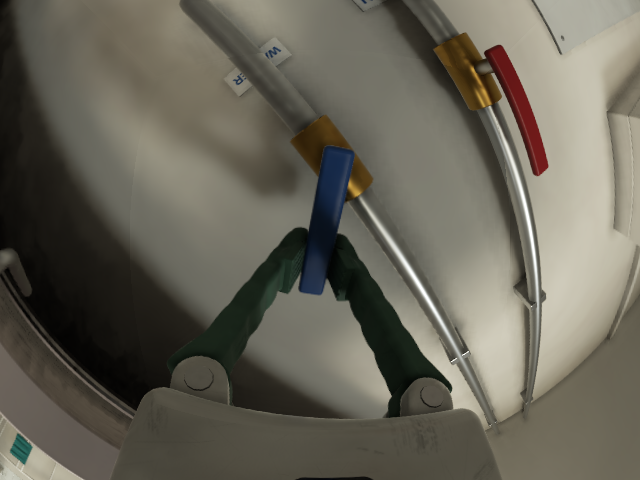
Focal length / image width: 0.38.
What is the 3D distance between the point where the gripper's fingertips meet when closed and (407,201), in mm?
113

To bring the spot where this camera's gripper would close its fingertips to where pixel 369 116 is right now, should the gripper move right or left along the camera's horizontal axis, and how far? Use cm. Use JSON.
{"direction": "right", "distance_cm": 4.6}

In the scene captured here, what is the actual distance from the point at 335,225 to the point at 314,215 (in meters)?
0.014

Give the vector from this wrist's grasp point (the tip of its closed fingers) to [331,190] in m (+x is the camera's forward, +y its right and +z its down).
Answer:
(-0.040, 0.009, -0.036)

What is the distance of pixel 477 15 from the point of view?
134mm

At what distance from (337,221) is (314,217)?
0.55 inches

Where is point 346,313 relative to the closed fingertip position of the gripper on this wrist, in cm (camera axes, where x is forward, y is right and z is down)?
(11.3, 3.5, 8.3)

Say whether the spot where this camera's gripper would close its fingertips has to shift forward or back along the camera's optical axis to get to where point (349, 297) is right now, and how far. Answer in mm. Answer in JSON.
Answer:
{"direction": "back", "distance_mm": 34}

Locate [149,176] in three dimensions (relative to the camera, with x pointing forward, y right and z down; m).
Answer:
(0.213, -0.186, -0.069)

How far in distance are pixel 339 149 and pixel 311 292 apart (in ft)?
0.320

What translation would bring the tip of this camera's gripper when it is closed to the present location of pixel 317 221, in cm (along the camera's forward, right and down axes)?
(-3.1, 0.1, -1.9)

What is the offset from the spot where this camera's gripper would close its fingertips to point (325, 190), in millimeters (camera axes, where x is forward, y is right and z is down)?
(-40, 6, -36)

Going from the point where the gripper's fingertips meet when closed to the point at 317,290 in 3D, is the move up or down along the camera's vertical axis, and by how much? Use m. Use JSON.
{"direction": "down", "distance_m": 0.028}

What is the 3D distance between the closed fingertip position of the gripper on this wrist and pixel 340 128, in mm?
111

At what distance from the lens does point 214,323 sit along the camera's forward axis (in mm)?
83

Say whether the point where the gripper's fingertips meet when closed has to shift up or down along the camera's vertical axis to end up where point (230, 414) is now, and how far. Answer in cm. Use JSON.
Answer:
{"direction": "down", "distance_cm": 3.3}

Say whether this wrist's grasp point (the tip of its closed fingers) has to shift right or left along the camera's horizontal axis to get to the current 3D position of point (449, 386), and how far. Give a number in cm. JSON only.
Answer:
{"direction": "right", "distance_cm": 5.2}

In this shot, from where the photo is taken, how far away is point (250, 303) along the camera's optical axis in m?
0.099

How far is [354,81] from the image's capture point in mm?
179

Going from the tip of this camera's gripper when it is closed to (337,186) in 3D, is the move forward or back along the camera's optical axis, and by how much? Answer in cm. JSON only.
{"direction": "back", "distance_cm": 4.1}
